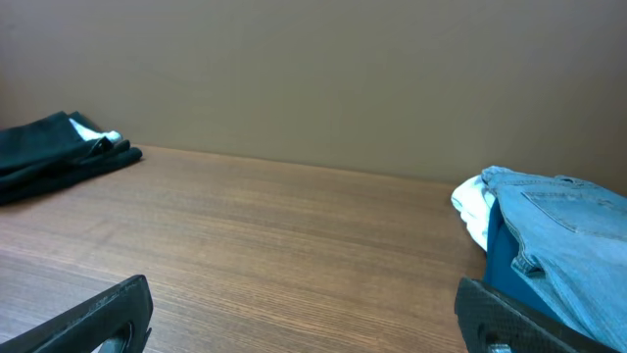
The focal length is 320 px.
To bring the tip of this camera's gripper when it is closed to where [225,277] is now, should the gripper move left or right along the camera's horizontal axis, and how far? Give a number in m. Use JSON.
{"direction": "left", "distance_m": 0.096}

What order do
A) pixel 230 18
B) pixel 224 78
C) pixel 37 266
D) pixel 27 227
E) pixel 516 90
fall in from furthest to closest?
1. pixel 224 78
2. pixel 230 18
3. pixel 516 90
4. pixel 27 227
5. pixel 37 266

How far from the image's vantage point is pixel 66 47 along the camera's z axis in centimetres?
67.1

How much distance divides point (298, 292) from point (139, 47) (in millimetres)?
580

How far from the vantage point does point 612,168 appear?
52.2 centimetres

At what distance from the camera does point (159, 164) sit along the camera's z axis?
640 millimetres

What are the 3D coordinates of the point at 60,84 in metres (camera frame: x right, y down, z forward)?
(-0.573, -0.207, 0.720)

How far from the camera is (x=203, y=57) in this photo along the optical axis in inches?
23.91

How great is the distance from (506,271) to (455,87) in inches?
12.21

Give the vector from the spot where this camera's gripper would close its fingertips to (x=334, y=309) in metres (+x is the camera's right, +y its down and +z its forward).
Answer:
(0.025, 0.101, 0.228)

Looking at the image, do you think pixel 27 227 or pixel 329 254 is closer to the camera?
pixel 329 254

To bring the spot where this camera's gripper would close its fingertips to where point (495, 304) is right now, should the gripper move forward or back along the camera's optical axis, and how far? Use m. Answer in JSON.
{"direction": "back", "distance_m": 0.017}

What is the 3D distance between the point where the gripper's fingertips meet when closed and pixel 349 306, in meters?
0.256

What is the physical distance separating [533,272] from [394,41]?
0.384 metres

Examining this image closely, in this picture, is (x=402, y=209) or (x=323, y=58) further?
(x=323, y=58)

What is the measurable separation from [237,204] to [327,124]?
23.1 centimetres

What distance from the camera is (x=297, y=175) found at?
61.1cm

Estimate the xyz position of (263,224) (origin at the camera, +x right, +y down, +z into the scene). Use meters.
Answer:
(-0.069, 0.070, 0.459)

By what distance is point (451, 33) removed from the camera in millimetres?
493

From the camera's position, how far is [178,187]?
1.819 feet

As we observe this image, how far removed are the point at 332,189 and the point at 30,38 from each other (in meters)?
0.730

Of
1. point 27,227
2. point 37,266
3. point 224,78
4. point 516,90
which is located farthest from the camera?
point 224,78

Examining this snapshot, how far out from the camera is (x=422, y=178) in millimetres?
606

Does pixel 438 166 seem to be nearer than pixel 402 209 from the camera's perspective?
No

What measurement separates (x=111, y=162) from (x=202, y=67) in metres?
0.254

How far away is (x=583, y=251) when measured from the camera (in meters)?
0.332

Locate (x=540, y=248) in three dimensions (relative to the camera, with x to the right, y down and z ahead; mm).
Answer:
(245, 78, 336)
